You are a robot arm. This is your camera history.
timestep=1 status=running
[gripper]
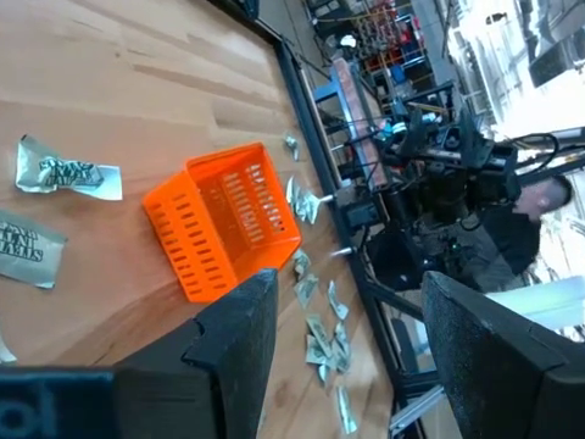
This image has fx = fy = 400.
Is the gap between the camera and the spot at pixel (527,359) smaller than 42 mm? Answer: No
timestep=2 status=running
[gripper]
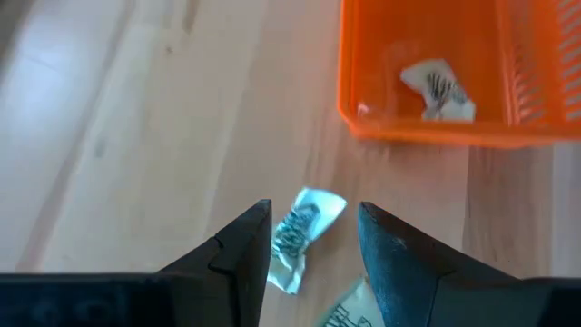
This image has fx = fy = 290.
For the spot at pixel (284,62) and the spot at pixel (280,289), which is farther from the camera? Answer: Comparing the spot at pixel (280,289) and the spot at pixel (284,62), the more distant object is the spot at pixel (284,62).
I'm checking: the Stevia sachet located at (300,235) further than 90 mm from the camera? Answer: Yes
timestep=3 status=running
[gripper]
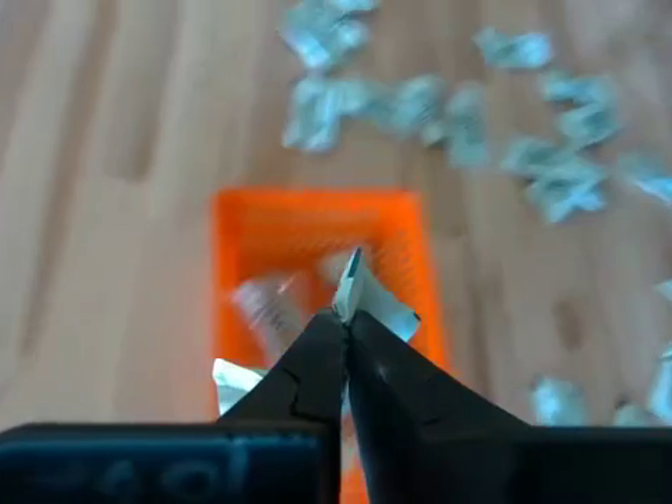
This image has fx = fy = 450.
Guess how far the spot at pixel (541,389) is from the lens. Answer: The camera is separated from the spot at pixel (541,389) by 296 mm.
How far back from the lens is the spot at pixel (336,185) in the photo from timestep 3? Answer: The range from the camera to the spot at pixel (336,185) in the photo from timestep 3 is 313 mm.
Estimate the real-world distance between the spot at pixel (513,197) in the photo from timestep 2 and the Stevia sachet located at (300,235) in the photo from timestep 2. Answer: A straight line from the spot at pixel (513,197) in the photo from timestep 2 to the Stevia sachet located at (300,235) in the photo from timestep 2 would be 116 mm long.
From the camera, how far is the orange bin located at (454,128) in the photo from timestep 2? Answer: The z-distance from the camera to the orange bin located at (454,128) in the photo from timestep 2 is 123 mm.
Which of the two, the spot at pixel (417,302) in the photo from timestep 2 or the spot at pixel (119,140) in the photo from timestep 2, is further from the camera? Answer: Of the spot at pixel (417,302) in the photo from timestep 2 and the spot at pixel (119,140) in the photo from timestep 2, the more distant from the viewpoint is the spot at pixel (119,140) in the photo from timestep 2.
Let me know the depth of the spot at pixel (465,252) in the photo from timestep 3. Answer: The camera's distance to the spot at pixel (465,252) in the photo from timestep 3 comes out to 320 mm.
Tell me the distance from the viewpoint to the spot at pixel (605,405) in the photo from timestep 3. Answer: The camera sees the spot at pixel (605,405) in the photo from timestep 3 at a depth of 305 mm.
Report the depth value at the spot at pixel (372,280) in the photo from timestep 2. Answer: Relative to the camera, the spot at pixel (372,280) in the photo from timestep 2 sits at a depth of 95 mm.
